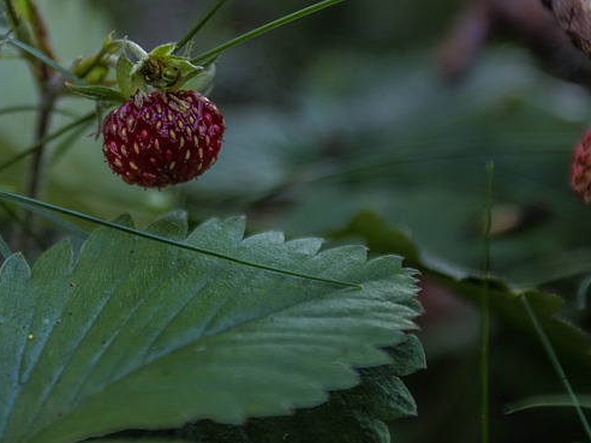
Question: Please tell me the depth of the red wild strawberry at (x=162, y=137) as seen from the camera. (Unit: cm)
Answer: 11.2

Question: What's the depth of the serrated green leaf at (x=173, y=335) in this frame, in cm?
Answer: 11.0

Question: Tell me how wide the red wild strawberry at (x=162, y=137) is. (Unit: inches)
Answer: 0.5

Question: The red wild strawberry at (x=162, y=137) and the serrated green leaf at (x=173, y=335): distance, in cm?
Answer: 1.9

